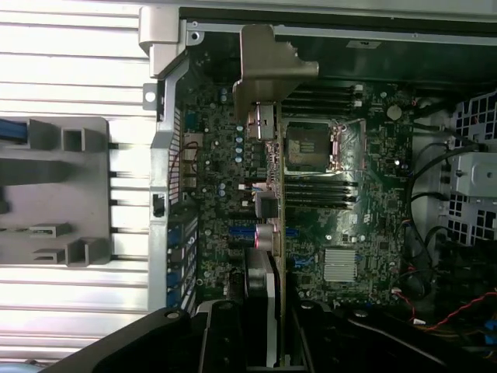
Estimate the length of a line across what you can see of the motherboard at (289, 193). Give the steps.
Physical size ~ 29.2 cm
Endpoints: (187, 193), (404, 193)
Apparent size = 404 - 187 = 217 px
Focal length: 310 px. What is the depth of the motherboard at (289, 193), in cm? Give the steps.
Distance = focal length * physical size / apparent size = 310 * 29.2 / 217 = 41.7 cm
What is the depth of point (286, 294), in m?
0.12
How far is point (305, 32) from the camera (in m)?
0.26
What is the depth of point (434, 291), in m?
0.40
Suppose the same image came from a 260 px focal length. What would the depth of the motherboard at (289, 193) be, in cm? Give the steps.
Distance = focal length * physical size / apparent size = 260 * 29.2 / 217 = 35.0 cm
